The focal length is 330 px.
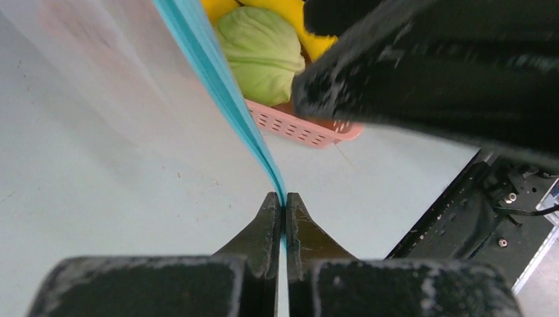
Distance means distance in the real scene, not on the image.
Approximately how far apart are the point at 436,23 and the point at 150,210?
323mm

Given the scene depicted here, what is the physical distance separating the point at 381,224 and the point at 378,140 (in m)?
0.098

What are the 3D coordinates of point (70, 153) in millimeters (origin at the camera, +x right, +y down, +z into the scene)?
(-212, -5, 334)

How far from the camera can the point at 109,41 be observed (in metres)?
0.361

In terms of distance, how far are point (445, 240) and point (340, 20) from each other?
330 mm

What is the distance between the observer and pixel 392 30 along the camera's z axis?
0.073 m

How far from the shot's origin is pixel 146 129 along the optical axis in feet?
1.147

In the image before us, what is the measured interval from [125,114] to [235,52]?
0.482ft

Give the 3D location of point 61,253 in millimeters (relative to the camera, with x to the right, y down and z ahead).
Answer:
(-209, 92, 316)

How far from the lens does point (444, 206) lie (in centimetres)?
37.7

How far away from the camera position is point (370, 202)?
0.368m

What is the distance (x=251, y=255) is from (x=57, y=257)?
12.58 inches

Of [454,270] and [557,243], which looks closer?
[454,270]

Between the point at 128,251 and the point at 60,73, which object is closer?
the point at 128,251

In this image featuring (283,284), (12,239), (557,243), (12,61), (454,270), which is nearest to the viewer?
(454,270)

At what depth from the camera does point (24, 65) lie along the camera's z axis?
346 mm

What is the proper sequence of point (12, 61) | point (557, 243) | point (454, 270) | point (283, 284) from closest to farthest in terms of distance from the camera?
point (454, 270) → point (283, 284) → point (12, 61) → point (557, 243)

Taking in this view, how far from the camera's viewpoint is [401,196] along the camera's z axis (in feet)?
1.228

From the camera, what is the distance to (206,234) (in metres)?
0.338

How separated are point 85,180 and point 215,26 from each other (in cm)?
20.1

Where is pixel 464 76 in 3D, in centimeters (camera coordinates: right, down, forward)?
(4.6, -2.0, 7.9)

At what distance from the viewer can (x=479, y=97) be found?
8.2 cm

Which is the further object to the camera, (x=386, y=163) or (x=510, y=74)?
(x=386, y=163)
